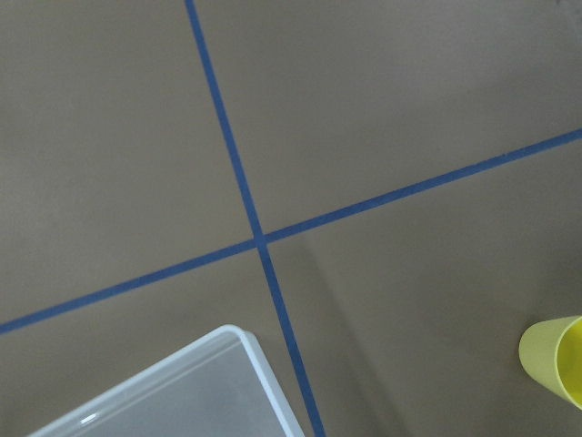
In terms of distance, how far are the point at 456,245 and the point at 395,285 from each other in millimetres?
73

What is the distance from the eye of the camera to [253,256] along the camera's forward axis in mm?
427

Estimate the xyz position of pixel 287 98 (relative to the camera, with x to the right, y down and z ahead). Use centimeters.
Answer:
(-0.4, -13.2, 45.6)

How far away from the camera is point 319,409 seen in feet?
1.305

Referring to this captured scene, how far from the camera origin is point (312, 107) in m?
0.453

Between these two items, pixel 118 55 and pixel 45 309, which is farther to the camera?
pixel 118 55

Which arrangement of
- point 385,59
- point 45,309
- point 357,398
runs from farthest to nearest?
point 385,59
point 45,309
point 357,398

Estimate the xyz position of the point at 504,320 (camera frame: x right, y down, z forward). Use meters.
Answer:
(0.204, 0.096, 0.405)

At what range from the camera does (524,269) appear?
0.413 m

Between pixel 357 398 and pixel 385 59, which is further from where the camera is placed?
pixel 385 59

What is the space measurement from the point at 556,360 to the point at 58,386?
0.449 metres

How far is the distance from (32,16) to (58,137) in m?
0.156

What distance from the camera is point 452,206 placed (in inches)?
16.83

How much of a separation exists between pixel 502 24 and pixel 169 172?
0.395 m

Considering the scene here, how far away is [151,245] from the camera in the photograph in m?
0.434

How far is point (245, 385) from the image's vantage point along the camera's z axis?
40.4 centimetres

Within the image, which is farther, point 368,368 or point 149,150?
point 149,150

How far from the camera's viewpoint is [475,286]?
412 millimetres

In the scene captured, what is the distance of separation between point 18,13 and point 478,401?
649mm

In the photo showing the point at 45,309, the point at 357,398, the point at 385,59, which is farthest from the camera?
the point at 385,59

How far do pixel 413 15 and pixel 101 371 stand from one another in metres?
0.495

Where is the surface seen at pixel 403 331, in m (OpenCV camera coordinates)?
(0.108, 0.107, 0.407)

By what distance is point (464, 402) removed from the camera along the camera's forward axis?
0.393m
